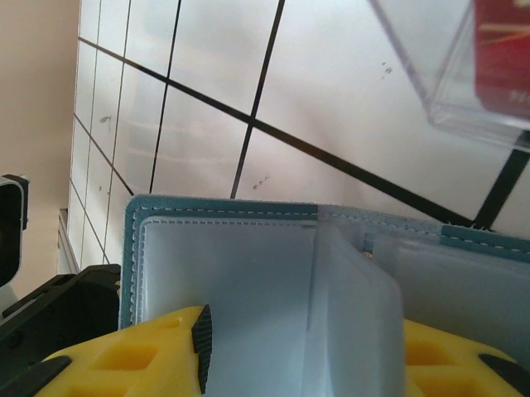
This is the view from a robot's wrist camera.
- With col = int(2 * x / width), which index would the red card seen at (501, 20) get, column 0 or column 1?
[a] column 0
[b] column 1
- b
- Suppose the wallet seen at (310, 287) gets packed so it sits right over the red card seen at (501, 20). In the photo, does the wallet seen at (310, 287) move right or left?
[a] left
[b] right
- b
